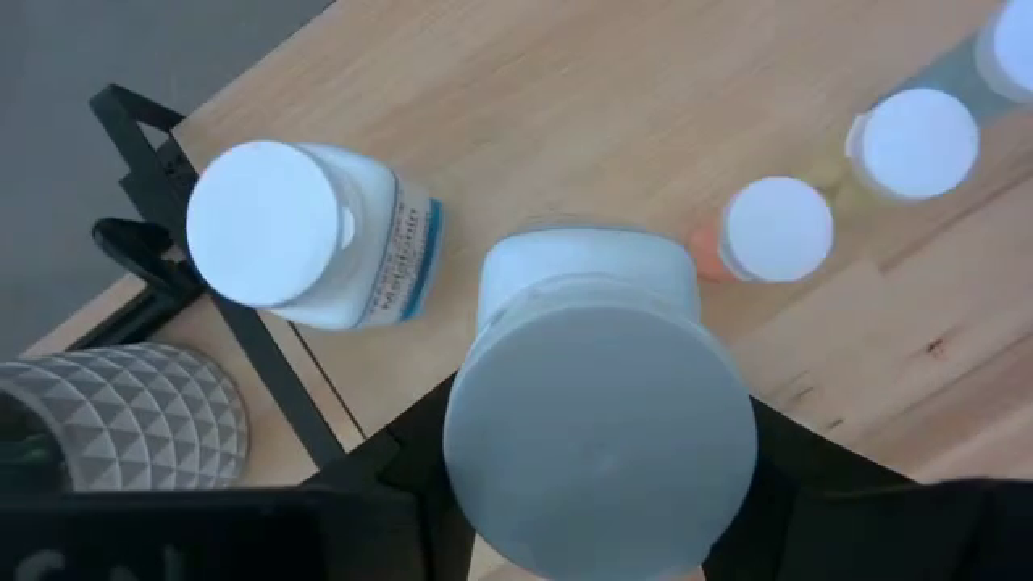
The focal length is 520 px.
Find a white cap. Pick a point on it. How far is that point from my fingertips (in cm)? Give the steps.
Where the fingertips would meet: at (570, 387), depth ≈ 11.0 cm
White cap: at (777, 233), depth ≈ 12.7 cm
Ahead = object depth - fingertip depth = 12.7 - 11.0 = 1.7 cm
Right of the fingertips ≈ 5.2 cm
Down from the fingertips ≈ -3.4 cm
Distance = √(ahead² + right² + down²) = √(1.7² + 5.2² + (-3.4)²) = 6.4 cm
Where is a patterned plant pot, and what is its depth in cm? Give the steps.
Position in the image: (138, 405)
Opposite edges: (43, 419), (245, 415)
Size in pixels = √((245 - 43)² + (419 - 415)²) = 202 px
Actual size ≈ 12.1 cm
Distance from the camera = focal length · actual size / size in pixels = 520 · 12.1 / 202 = 31.1 cm
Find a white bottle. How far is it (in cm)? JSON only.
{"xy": [313, 234], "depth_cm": 11.9}
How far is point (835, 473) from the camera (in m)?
0.061
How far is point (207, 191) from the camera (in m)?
0.121
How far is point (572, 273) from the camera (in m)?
0.087
